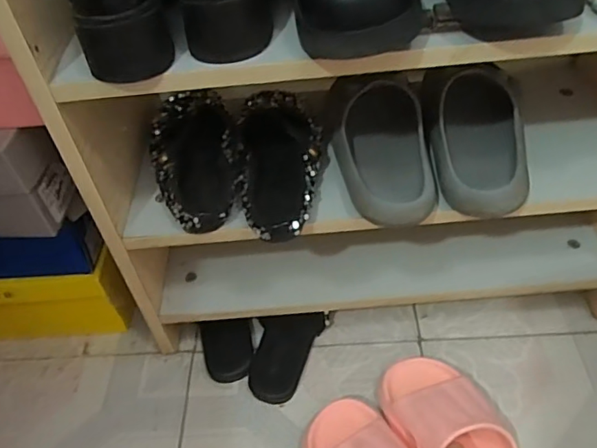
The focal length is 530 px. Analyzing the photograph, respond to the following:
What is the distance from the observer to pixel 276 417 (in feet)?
2.11

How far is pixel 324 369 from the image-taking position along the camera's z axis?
0.68m

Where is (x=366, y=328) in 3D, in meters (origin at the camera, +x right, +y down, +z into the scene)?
(0.093, 0.143, 0.730)

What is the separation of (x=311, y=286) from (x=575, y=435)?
351 mm

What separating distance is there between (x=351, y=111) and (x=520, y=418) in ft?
1.35

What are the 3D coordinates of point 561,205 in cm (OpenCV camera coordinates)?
(27.8, -1.9, 56.2)

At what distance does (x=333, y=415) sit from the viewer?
24.33 inches

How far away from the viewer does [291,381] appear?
0.67 m

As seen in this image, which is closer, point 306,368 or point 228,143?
point 228,143

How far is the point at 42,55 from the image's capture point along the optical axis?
41.3 centimetres

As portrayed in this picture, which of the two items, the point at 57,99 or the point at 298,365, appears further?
the point at 298,365

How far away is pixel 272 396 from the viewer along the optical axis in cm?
65.6

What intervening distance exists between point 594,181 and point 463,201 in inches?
6.41

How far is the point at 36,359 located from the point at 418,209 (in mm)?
567

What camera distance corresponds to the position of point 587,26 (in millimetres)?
416

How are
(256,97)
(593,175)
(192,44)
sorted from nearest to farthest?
1. (192,44)
2. (593,175)
3. (256,97)

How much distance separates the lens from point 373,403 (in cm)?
65.1

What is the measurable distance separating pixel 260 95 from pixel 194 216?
0.21m

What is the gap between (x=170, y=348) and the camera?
700 millimetres

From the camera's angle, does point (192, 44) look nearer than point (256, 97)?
Yes

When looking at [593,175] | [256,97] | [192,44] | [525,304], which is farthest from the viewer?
[525,304]

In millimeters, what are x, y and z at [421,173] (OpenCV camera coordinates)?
(125, -51, 540)

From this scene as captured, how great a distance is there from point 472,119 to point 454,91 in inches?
1.66
